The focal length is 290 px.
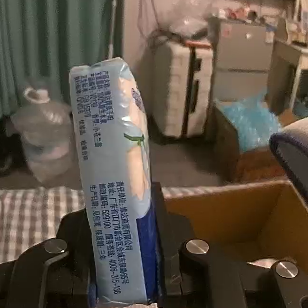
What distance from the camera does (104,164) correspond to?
0.254 ft

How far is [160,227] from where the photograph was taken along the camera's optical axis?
0.089 m

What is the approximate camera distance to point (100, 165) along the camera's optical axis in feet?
0.254

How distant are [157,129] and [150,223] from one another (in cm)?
195.1

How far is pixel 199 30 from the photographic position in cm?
156.3

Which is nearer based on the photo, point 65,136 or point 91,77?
point 91,77

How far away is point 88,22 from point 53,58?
1.164 feet

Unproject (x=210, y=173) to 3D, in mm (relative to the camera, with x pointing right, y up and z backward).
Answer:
(324, -116, -1655)

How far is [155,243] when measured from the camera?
8.1 centimetres

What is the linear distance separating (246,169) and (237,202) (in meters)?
1.267

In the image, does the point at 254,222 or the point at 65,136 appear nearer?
the point at 254,222

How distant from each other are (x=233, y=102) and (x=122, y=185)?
1.582 meters

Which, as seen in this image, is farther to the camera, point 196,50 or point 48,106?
point 196,50

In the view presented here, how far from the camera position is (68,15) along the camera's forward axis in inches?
68.11

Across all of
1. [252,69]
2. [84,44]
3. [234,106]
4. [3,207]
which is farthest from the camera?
[84,44]

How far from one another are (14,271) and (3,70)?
2.073 meters

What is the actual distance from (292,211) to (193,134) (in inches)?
61.36

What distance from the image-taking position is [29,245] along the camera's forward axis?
1.137ft

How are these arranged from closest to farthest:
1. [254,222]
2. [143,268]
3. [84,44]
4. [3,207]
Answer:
[143,268], [254,222], [3,207], [84,44]

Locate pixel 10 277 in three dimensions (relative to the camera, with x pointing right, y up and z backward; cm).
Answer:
(-3.8, -3.5, -6.9)

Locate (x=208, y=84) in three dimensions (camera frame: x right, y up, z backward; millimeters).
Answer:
(321, 403, -1670)

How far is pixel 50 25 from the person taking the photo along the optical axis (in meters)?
1.753

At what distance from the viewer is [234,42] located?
62.65 inches
